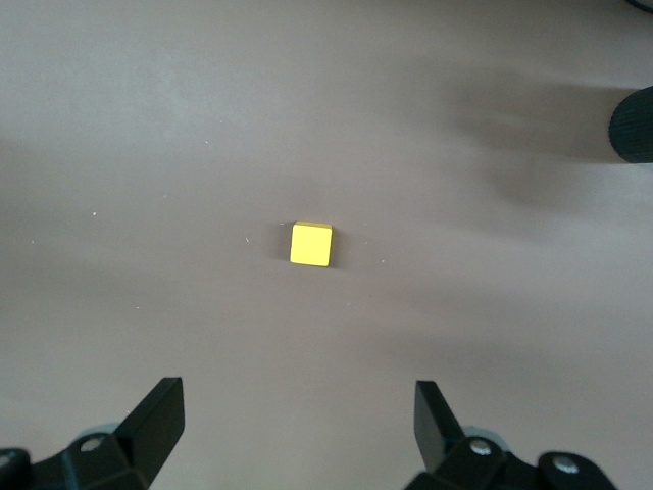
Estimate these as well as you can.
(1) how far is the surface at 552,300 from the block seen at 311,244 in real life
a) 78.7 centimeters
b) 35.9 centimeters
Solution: b)
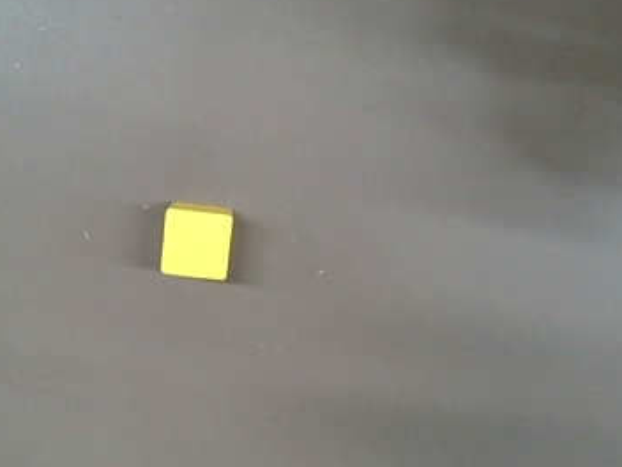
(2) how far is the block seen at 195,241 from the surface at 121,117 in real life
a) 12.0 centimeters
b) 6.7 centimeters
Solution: a)
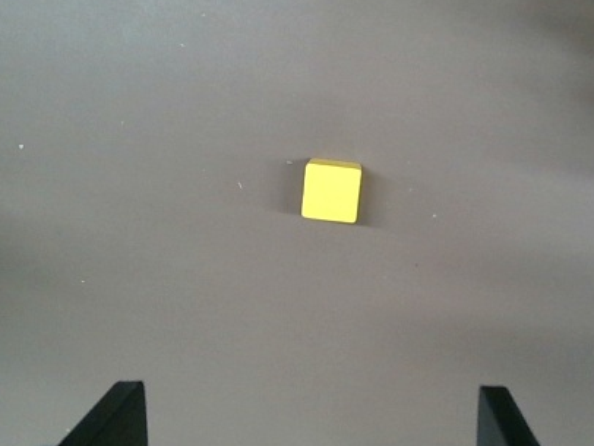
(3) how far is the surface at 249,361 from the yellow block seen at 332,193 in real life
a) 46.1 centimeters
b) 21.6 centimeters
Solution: b)
